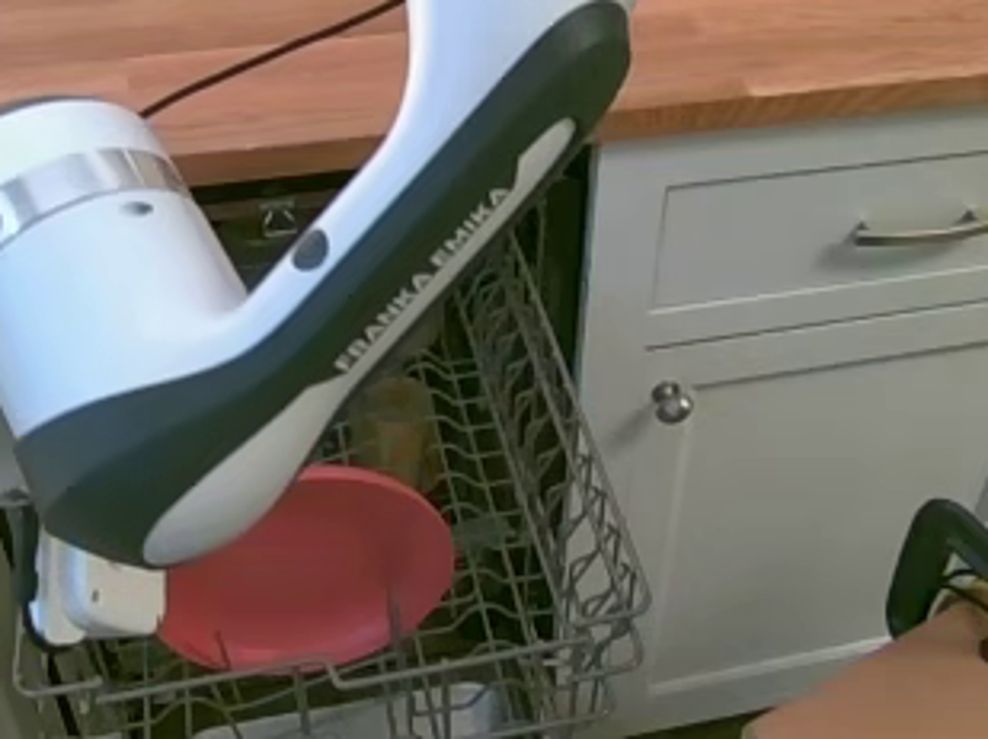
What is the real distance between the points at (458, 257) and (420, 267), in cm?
1.8
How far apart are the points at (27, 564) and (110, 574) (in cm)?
4.7
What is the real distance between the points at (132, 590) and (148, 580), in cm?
1.6
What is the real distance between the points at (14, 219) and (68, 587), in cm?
20.2
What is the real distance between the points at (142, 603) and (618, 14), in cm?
38.1
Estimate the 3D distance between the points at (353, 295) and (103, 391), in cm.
9.1
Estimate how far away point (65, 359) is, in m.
0.416
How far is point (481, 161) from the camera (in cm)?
38.2
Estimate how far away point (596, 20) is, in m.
0.389
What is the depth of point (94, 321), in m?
0.418
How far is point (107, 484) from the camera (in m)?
0.400
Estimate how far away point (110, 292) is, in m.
0.422
